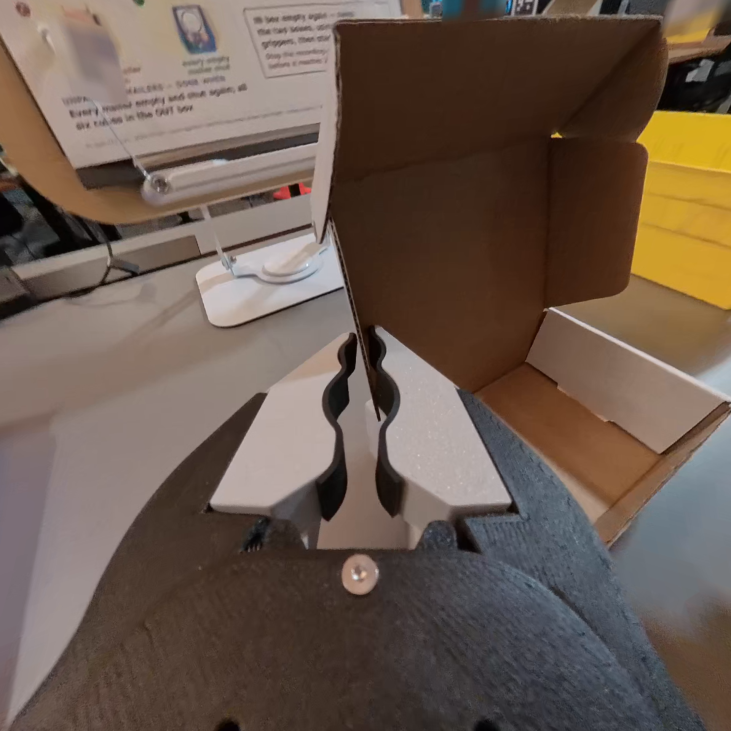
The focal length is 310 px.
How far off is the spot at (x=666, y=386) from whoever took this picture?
Approximately 17 centimeters.
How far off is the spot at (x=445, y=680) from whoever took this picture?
Approximately 4 centimeters.
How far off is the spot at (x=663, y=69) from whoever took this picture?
Approximately 13 centimeters.
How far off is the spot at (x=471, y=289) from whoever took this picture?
Approximately 19 centimeters.
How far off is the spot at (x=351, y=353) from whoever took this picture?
Approximately 12 centimeters.
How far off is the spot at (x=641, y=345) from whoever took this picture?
Approximately 26 centimeters.
